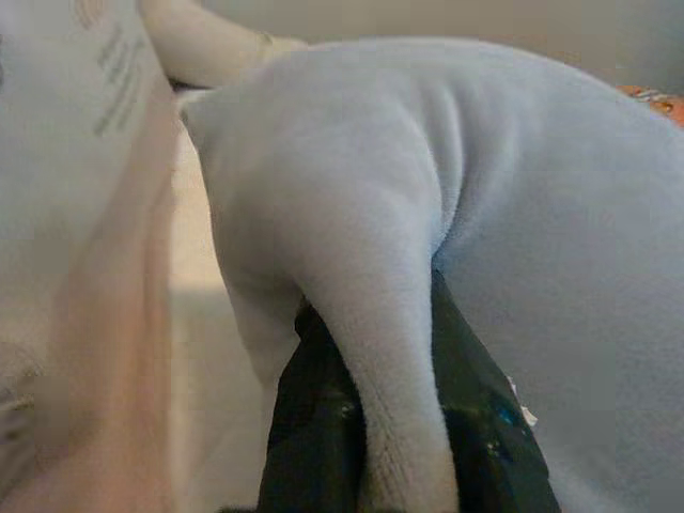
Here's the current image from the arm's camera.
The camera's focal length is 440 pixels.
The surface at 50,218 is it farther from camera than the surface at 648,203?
yes
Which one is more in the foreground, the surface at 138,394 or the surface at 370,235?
the surface at 370,235
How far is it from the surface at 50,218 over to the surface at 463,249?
about 276 mm
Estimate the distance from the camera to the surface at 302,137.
about 86 mm
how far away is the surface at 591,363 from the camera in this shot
about 86 mm
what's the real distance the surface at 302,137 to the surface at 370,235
about 33 mm
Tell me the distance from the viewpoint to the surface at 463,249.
about 101 mm
